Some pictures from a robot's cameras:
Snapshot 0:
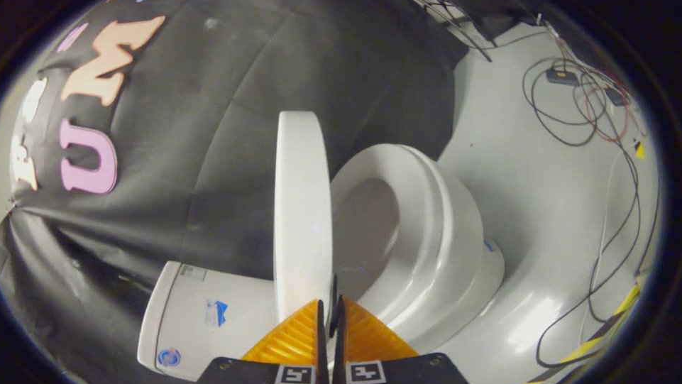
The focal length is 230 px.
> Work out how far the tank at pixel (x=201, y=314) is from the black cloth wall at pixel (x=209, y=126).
52.6cm
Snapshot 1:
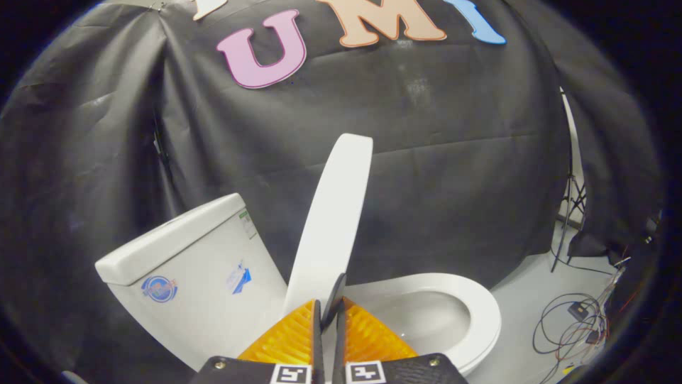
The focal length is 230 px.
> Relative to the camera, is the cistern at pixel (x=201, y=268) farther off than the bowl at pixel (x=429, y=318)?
no
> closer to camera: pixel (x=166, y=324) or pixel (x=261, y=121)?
pixel (x=166, y=324)
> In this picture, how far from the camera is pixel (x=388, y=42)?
55.5cm
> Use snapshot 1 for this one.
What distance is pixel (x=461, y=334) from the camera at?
29.6cm
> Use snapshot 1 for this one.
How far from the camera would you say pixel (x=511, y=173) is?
59.4cm
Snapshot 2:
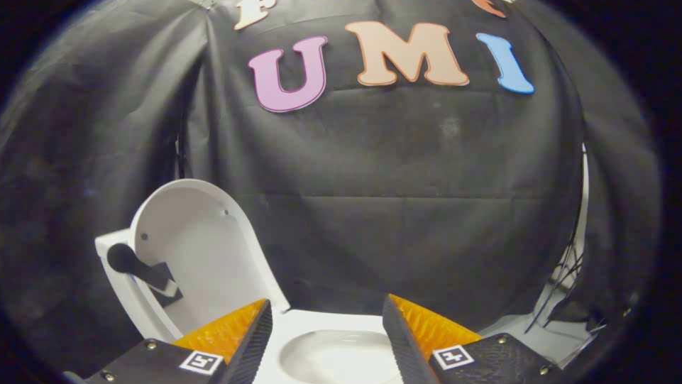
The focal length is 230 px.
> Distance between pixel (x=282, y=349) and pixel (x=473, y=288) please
60.4cm
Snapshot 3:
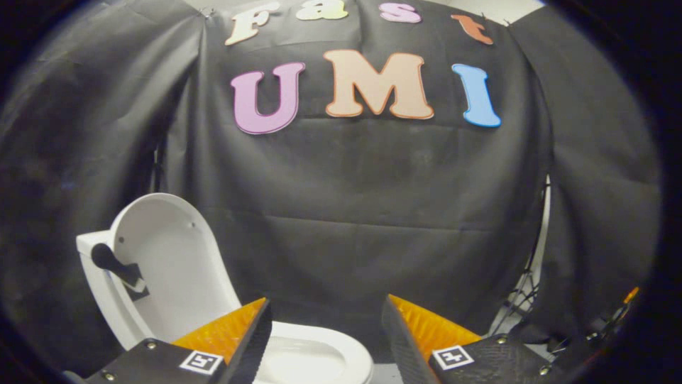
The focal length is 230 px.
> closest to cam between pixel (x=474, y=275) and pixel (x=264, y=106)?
pixel (x=474, y=275)
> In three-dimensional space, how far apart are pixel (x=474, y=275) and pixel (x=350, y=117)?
73.7cm
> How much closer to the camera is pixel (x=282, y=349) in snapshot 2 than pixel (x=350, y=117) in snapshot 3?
34.5cm
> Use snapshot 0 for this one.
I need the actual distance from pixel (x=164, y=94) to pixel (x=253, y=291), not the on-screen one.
64.5cm
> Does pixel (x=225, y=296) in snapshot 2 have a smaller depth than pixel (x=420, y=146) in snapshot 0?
yes
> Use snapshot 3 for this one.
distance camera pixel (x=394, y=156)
70.5cm
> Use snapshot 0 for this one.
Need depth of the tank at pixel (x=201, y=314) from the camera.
32.7cm
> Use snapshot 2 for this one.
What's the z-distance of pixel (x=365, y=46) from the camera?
61.3cm
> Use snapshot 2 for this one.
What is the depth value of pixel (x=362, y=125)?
66.7cm
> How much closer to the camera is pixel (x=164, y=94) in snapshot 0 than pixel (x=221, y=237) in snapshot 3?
32.2cm
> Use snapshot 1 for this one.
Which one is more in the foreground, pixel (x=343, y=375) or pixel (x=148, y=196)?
pixel (x=343, y=375)
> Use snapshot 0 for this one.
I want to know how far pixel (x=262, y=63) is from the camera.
48.8cm
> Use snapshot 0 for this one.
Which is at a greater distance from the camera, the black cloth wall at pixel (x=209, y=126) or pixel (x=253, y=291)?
the black cloth wall at pixel (x=209, y=126)
